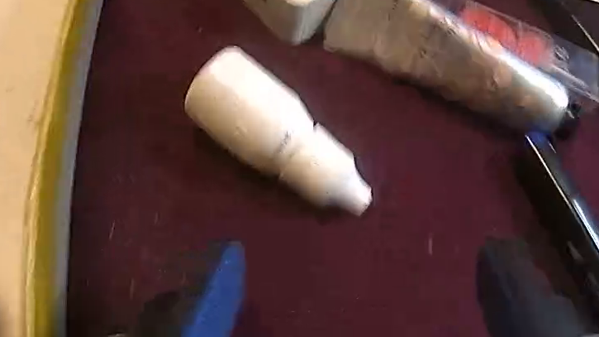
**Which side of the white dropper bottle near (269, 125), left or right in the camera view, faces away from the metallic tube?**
left

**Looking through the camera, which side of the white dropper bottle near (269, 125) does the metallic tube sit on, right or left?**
right

